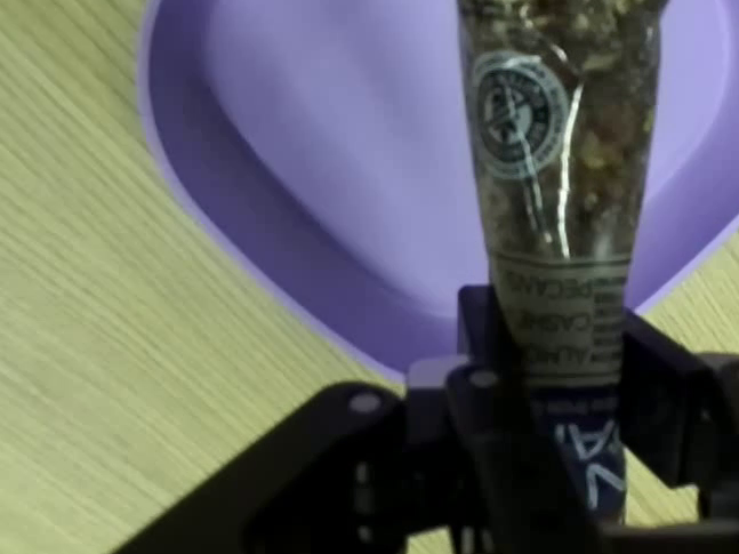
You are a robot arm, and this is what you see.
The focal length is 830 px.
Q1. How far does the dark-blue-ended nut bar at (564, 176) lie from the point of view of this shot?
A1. Approximately 13.3 cm.

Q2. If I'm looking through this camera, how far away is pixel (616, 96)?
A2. Approximately 12.8 cm.

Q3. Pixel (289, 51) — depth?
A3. Approximately 26.5 cm.

